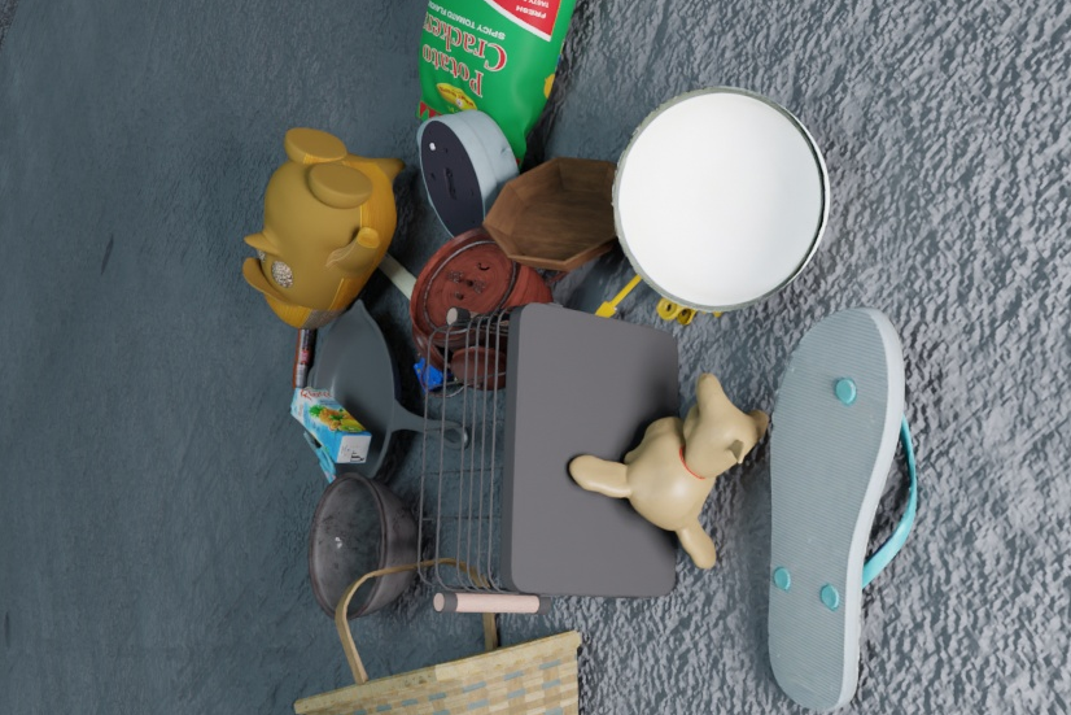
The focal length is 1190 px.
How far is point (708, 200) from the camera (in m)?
0.808
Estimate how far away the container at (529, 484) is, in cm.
92.0
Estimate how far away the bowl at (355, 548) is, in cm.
118.6
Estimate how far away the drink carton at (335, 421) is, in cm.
125.0
